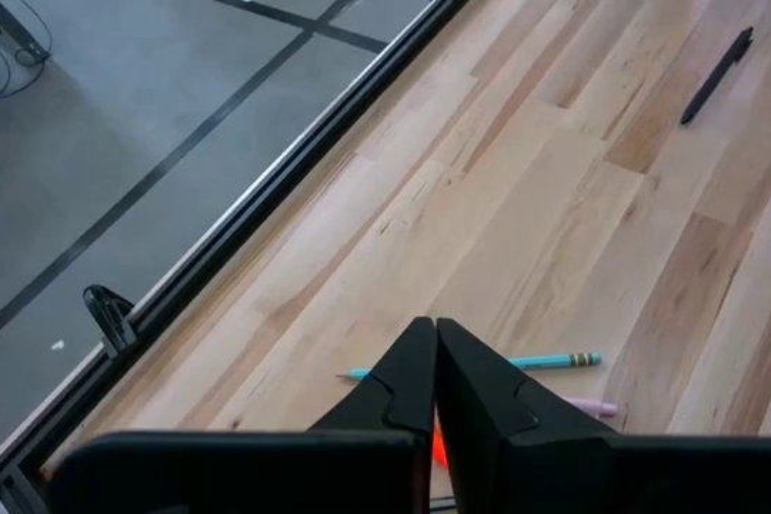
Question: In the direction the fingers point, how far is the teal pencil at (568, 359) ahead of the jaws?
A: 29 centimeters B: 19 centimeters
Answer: B

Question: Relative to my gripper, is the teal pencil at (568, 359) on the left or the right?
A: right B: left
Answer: A

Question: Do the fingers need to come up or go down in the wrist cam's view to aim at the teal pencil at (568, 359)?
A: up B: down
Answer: B

